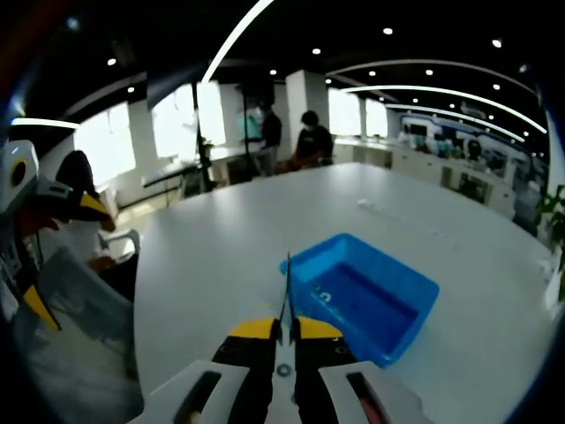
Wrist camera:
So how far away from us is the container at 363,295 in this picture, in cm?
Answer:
23 cm
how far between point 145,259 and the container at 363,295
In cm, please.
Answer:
43 cm
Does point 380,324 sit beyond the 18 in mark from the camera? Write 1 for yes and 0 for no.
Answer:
0
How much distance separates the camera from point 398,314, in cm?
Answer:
19 cm
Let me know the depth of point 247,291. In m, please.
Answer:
0.26 m
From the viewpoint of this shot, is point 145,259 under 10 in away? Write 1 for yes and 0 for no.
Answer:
0
